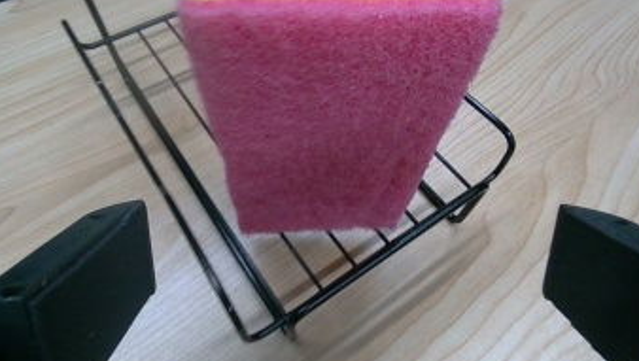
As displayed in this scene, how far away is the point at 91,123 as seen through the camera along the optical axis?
24.4 cm

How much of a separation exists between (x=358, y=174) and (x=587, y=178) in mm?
179

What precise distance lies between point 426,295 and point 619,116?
188mm

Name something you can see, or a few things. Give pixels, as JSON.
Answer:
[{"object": "wire basket", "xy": [189, 184]}]

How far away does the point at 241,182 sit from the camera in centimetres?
13.7

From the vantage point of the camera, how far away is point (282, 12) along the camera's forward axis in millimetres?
84

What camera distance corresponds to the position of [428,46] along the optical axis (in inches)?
3.67

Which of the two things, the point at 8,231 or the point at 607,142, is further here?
the point at 607,142

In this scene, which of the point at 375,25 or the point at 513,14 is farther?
the point at 513,14

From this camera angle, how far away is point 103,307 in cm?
7.0

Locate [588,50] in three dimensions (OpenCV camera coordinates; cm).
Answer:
(19.6, -9.5, 30.6)

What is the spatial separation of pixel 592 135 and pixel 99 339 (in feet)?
0.955

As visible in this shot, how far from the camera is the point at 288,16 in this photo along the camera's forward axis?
3.34 inches

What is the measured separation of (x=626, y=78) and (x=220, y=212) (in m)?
0.290

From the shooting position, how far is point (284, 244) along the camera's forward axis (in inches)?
8.29

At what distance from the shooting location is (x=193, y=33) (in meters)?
0.086

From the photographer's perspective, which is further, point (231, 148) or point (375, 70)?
point (231, 148)

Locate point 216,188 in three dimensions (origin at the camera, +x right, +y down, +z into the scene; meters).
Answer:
(-0.057, 0.004, 0.226)
